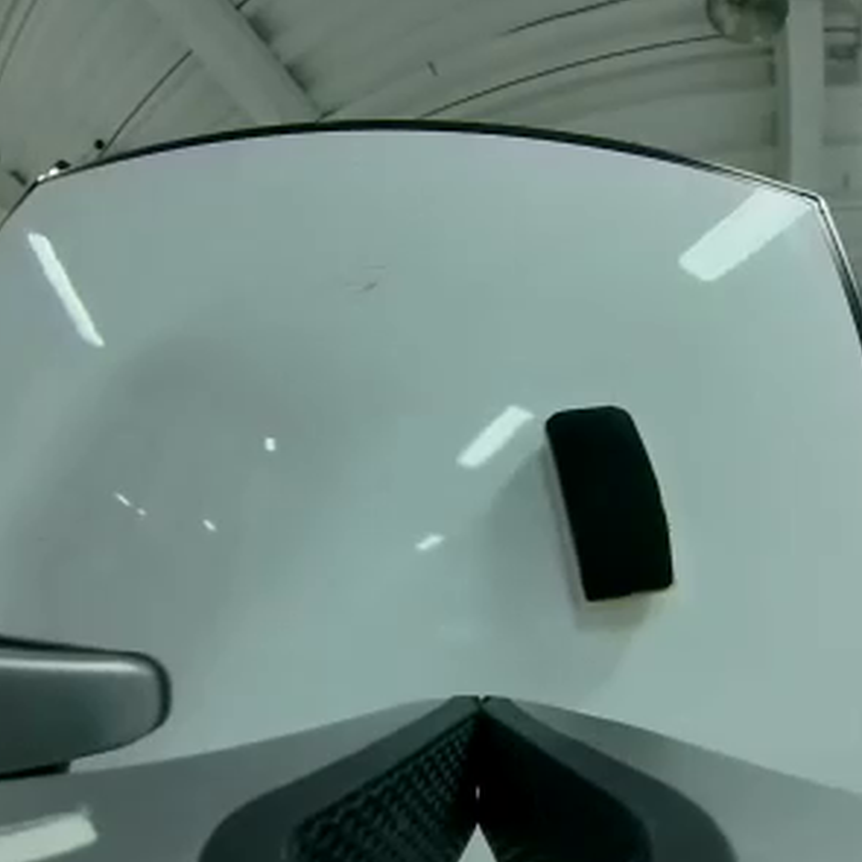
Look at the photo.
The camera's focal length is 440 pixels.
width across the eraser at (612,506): 0.060 meters
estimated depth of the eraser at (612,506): 0.244 meters
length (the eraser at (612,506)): 0.112 meters
